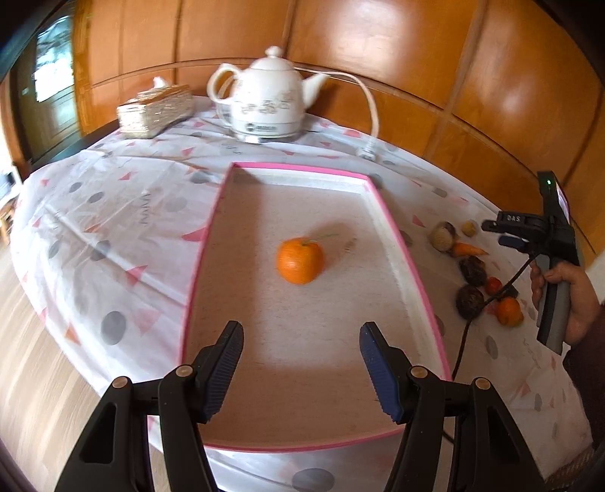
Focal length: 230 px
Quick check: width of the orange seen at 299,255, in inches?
The orange seen at 299,255: about 1.4 inches.
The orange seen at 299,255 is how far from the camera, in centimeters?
Its depth is about 17.3 centimeters.
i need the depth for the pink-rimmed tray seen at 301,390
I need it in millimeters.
Somewhere near 139 millimeters.
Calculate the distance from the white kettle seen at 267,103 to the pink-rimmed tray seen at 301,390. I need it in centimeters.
About 39.6 centimeters.
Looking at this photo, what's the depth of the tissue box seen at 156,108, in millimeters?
About 335 millimeters.
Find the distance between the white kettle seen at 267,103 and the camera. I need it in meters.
Maybe 0.317 meters.
